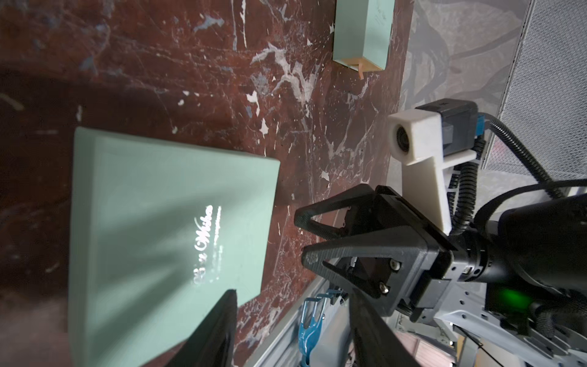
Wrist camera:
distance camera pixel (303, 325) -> 294 mm
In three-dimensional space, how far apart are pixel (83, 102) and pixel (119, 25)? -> 35 mm
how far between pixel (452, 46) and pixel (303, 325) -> 667 mm
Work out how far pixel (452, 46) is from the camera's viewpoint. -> 506 mm
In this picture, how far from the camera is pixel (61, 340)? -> 93 mm
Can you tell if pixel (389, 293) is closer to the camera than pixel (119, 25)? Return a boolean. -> False
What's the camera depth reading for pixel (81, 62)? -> 82 mm
